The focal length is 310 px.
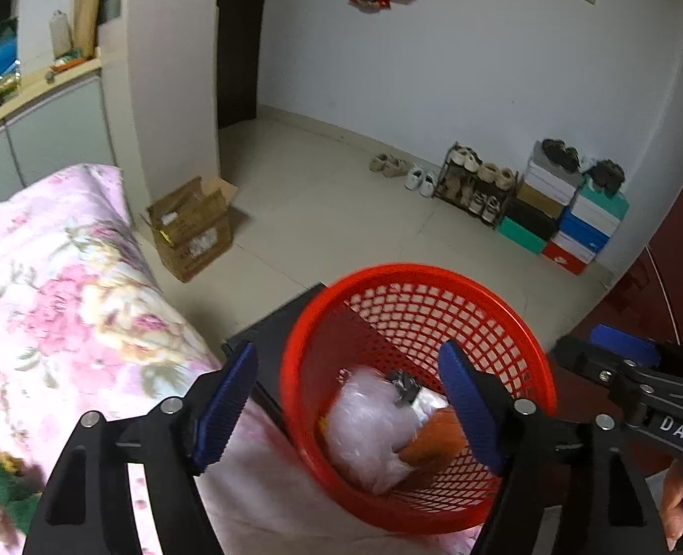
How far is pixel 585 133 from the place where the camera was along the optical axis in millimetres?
1097

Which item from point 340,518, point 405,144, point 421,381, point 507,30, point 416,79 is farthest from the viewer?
point 405,144

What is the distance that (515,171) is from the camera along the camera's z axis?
1472 millimetres

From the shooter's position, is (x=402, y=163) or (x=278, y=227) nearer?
(x=278, y=227)

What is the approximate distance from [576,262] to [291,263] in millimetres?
1512

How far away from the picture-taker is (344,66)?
5.263 ft

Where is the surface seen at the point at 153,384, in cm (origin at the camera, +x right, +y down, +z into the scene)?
(-10.3, 5.9, 13.7)

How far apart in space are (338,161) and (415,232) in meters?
0.706

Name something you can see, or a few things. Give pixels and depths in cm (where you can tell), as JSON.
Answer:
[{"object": "red mesh basket", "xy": [445, 311]}, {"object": "crumpled clear plastic bag", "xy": [371, 430]}, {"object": "open cardboard box", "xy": [192, 227], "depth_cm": 91.6}, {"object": "shoe rack", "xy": [475, 187], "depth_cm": 146.4}, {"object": "black scrap", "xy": [403, 385], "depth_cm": 30.9}]

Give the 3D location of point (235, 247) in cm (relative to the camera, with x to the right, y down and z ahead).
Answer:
(-42.0, -11.5, 115.5)

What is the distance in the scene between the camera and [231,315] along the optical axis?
3.138ft

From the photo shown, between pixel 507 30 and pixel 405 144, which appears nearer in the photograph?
pixel 507 30

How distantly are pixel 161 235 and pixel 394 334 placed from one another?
85.9 cm

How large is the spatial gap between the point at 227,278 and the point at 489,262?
3.744 ft

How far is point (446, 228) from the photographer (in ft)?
4.730

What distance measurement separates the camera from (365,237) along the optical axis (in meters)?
1.304

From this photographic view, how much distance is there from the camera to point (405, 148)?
177.7 cm

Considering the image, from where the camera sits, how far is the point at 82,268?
0.573 ft
